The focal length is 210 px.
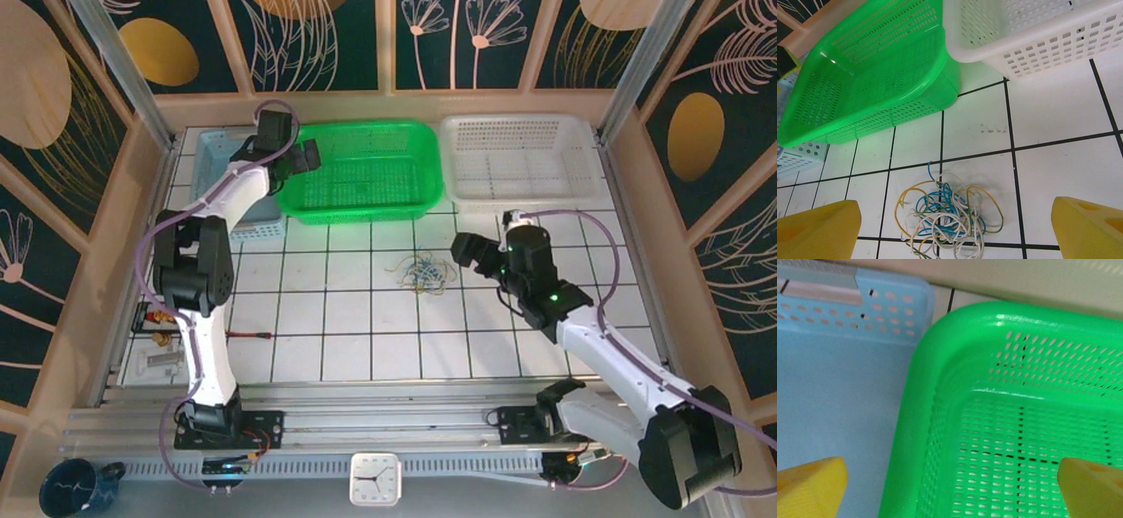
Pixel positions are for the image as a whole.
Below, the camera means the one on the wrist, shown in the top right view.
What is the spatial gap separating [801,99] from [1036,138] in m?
0.412

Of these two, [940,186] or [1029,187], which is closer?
[1029,187]

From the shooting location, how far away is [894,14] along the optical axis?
411mm

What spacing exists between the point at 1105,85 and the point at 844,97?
0.456 meters

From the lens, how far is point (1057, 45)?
0.654 feet

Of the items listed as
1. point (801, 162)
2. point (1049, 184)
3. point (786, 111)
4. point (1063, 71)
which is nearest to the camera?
point (1049, 184)

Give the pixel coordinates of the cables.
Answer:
[950, 215]

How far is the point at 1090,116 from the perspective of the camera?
0.219 metres

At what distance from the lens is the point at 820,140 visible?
1.267 feet

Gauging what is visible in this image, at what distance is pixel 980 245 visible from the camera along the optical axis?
0.225 metres

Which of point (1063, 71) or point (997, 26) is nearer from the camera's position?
point (1063, 71)

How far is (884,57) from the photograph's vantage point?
478 millimetres

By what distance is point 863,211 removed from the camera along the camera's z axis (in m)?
0.337

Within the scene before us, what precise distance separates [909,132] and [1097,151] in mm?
255

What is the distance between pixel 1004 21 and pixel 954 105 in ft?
0.498

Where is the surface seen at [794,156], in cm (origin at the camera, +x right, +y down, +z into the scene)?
(-30.0, 4.8, 40.6)

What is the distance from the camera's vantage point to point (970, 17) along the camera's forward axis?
253 millimetres

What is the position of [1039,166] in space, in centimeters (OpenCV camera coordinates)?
(9.5, 3.8, 22.7)
